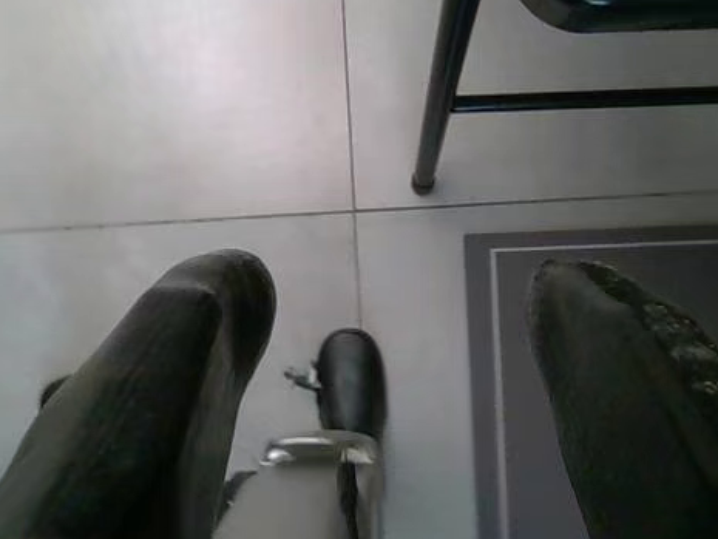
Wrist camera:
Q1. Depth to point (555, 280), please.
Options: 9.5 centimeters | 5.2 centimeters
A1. 9.5 centimeters

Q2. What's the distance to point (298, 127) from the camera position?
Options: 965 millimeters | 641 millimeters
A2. 641 millimeters

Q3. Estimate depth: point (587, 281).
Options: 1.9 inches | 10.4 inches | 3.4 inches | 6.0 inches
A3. 3.4 inches

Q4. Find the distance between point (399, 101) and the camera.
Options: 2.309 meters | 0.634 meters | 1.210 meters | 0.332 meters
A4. 0.634 meters

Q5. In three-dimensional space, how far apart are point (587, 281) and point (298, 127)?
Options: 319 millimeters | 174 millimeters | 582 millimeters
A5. 582 millimeters

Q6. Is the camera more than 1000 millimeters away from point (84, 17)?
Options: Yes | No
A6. No

